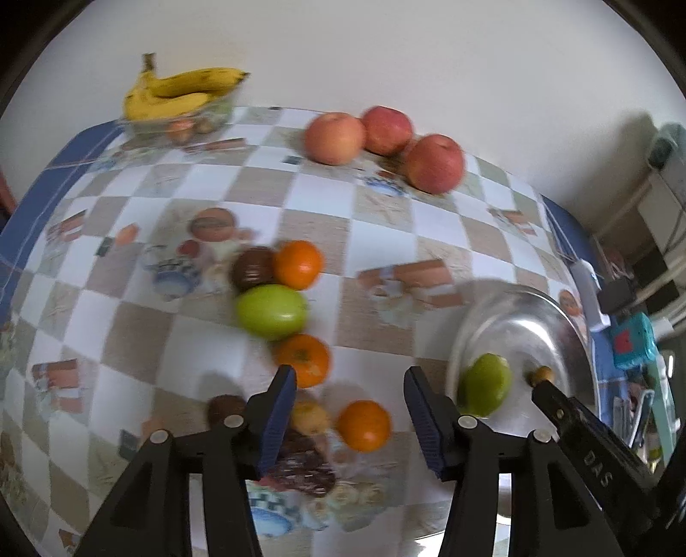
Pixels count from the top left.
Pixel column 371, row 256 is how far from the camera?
That's 235 millimetres.
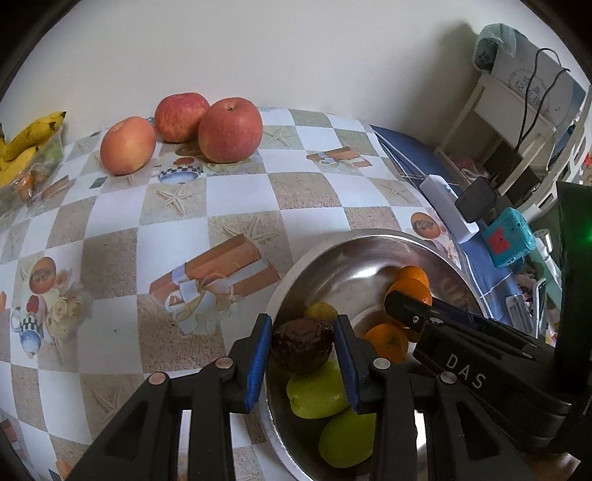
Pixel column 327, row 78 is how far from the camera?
That's 301 millimetres.
